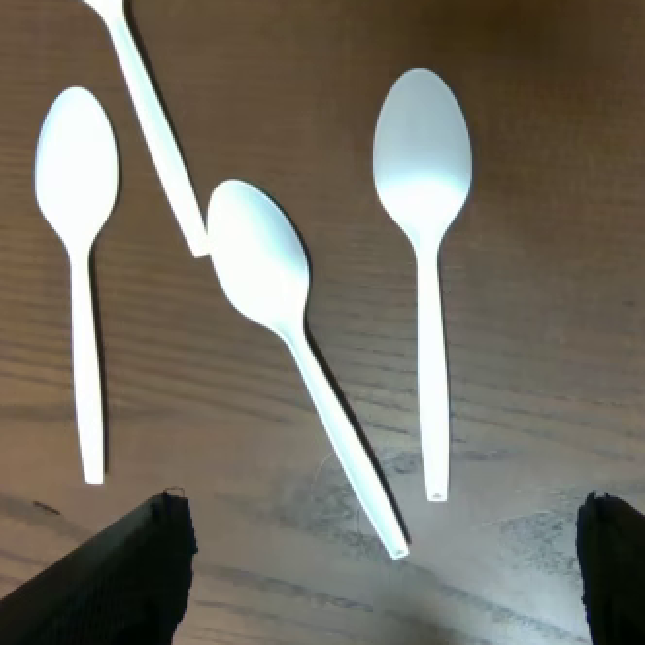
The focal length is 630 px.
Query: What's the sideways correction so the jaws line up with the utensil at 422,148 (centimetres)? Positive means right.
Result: +1.7
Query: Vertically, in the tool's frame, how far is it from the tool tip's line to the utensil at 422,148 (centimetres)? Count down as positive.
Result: -2.0
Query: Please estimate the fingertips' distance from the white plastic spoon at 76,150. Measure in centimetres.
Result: 22.9
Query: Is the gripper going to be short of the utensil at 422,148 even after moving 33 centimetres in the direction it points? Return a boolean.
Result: false
